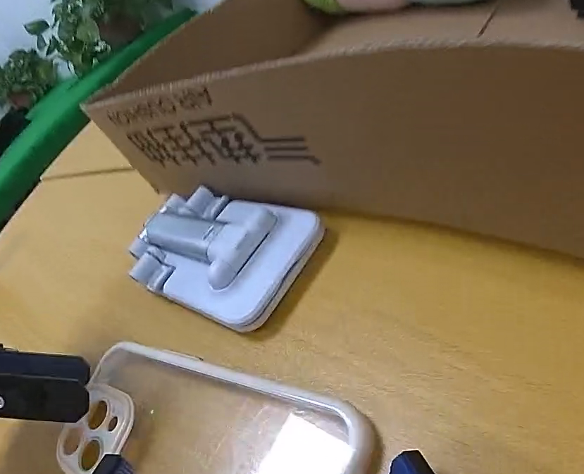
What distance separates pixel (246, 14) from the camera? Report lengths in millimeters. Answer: About 324 millimeters
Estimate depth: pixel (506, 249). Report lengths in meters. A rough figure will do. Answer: About 0.15 meters
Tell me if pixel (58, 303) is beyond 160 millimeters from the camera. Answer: Yes
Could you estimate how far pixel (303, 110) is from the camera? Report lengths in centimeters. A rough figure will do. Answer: About 15 centimeters
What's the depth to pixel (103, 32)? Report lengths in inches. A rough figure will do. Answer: About 42 inches
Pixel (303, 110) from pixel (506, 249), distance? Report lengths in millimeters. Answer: About 88 millimeters
